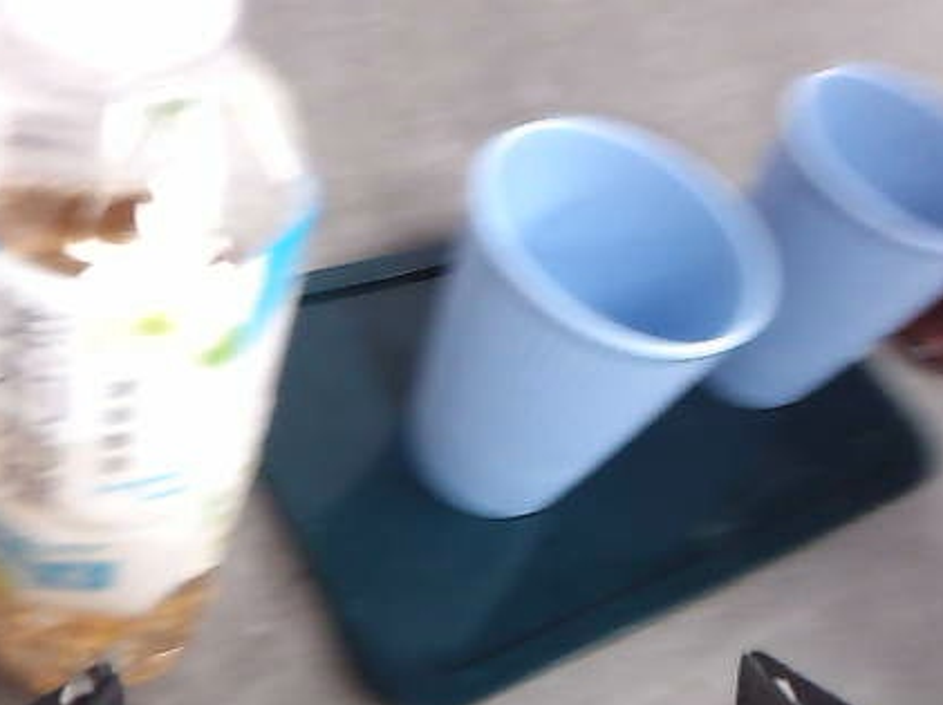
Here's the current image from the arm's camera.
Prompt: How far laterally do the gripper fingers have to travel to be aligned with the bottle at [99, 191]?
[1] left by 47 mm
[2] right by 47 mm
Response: [1]

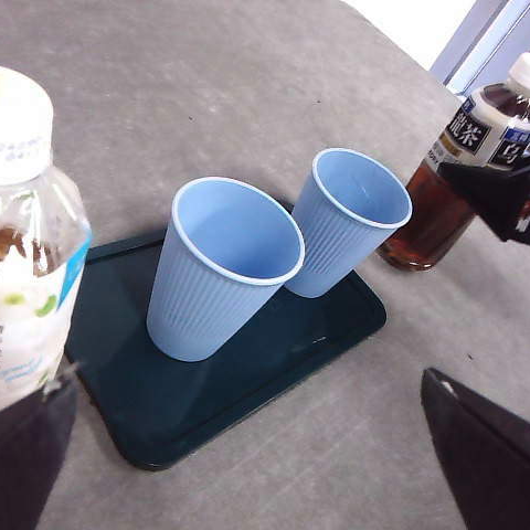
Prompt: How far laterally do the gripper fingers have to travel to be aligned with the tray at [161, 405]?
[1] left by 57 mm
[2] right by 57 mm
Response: [1]

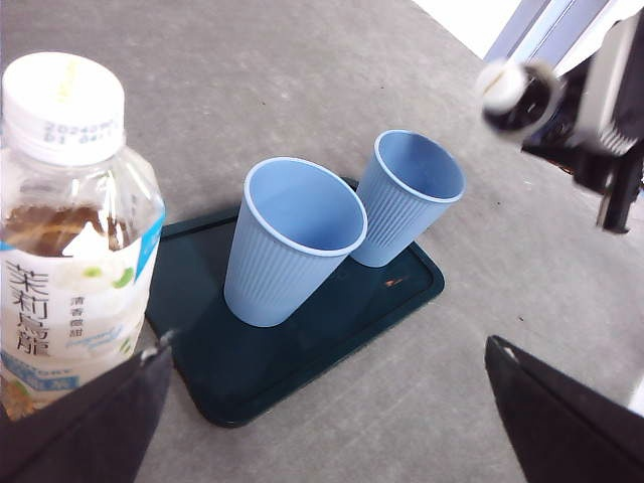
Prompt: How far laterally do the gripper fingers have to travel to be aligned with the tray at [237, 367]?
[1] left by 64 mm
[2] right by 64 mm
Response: [1]

